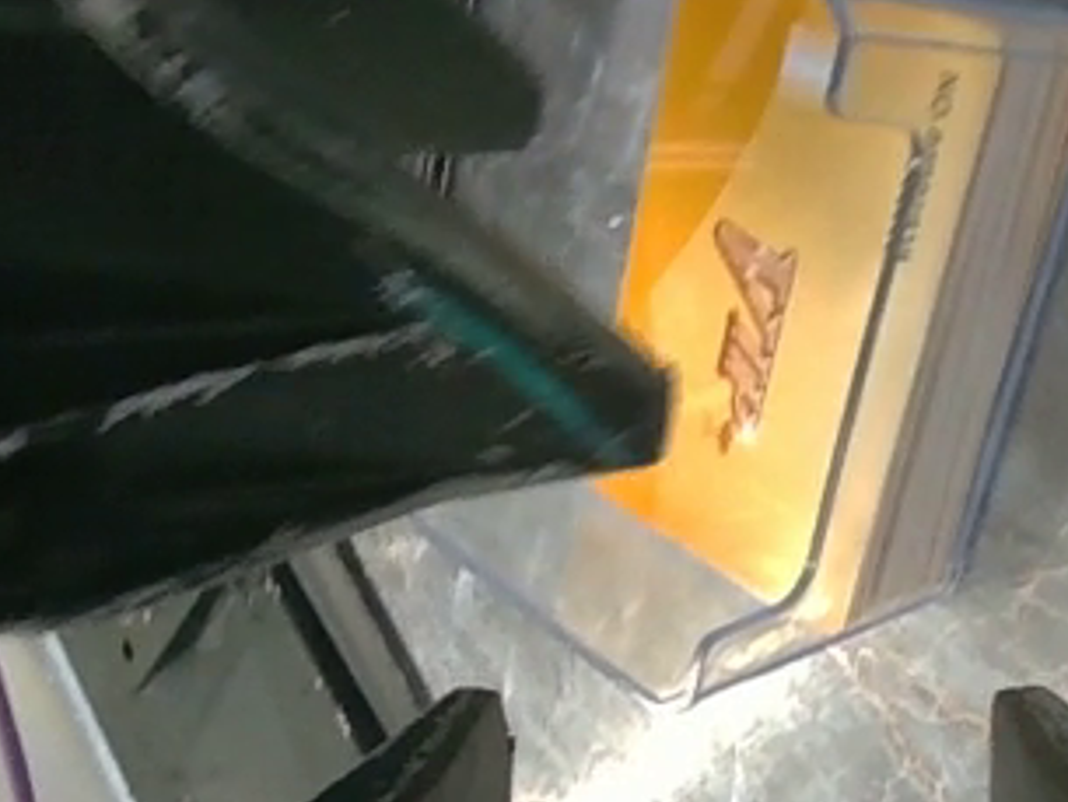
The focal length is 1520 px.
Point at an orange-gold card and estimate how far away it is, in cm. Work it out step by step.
Position in the image: (828, 96)
Opposite edges: (727, 572), (843, 9)
Size in pixels = sqrt((843 - 727)**2 + (572 - 9)**2) = 575 px
Actual size ~ 8.2 cm
Depth = focal length * actual size / size in pixels = 1520 * 8.2 / 575 = 21.7 cm
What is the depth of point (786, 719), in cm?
27.2
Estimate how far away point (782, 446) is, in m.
0.22
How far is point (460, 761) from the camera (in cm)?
12.4
